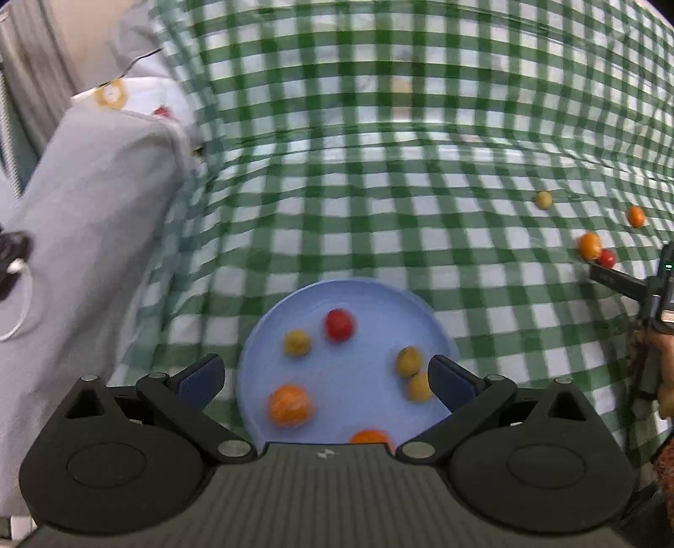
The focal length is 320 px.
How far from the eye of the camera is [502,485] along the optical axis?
43 mm

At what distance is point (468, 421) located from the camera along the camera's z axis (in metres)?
0.07

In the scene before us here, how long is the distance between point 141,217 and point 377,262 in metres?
0.30

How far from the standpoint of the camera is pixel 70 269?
0.23 meters

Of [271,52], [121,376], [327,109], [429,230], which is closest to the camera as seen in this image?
[121,376]

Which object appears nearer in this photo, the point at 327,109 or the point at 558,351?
the point at 558,351

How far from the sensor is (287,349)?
0.958 ft

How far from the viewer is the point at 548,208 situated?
0.38 meters

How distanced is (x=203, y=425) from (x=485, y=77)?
60.1 cm

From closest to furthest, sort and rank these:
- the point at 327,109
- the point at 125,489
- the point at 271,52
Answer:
the point at 125,489 → the point at 271,52 → the point at 327,109

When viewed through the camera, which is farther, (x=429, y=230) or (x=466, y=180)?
(x=466, y=180)

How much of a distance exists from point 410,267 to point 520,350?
15.6 cm

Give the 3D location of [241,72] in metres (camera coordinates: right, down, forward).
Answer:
(-0.143, -0.345, 0.421)

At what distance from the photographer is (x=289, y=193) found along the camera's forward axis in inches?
16.52

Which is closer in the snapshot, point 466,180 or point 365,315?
point 365,315

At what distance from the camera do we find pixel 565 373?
0.838 ft

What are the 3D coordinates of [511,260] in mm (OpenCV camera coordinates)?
(226, -26, 339)

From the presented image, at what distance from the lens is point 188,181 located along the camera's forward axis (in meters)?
0.43

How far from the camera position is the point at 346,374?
28.3 centimetres

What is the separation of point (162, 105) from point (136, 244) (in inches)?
9.47

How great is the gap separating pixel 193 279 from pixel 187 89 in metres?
0.32

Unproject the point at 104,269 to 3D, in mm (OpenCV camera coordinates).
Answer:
(-244, -13, 278)

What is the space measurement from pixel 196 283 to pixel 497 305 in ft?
1.12
